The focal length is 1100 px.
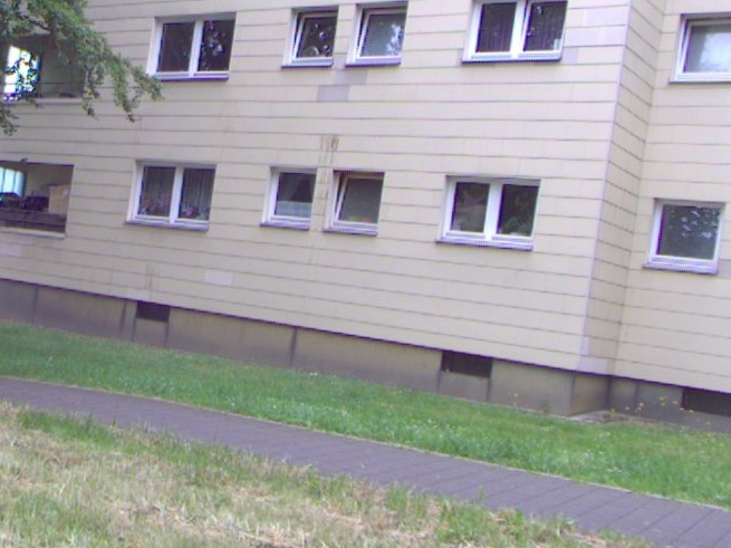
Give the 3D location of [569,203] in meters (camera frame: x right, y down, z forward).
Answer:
(2.75, -0.94, 16.72)

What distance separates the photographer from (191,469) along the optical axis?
23.6ft

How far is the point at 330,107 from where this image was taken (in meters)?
18.7

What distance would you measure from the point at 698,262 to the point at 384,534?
12.2m

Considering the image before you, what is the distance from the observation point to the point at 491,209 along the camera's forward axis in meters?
17.4

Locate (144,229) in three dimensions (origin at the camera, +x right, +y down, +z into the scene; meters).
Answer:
(-4.12, -0.82, 20.38)

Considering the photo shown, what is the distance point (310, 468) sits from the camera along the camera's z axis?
835 cm

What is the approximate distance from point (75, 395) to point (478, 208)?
8.65 metres

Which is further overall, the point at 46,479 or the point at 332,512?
the point at 332,512

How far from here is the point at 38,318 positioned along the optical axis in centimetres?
2153

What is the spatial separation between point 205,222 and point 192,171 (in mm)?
1243

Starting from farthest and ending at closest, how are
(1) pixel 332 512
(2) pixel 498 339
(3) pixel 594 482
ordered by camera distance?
(2) pixel 498 339, (3) pixel 594 482, (1) pixel 332 512

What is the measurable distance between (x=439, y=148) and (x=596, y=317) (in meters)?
3.36

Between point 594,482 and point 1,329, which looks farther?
point 1,329

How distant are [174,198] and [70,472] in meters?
14.1

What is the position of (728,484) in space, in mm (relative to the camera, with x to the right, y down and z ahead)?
(3126, 1823, 10830)

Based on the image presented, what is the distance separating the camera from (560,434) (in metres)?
14.2

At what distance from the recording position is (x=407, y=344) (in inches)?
696

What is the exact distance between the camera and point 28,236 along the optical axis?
71.6 ft

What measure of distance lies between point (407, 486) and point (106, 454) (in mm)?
2066

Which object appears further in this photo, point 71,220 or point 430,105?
point 71,220

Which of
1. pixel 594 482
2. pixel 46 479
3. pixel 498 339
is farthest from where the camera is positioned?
pixel 498 339

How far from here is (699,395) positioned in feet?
57.3
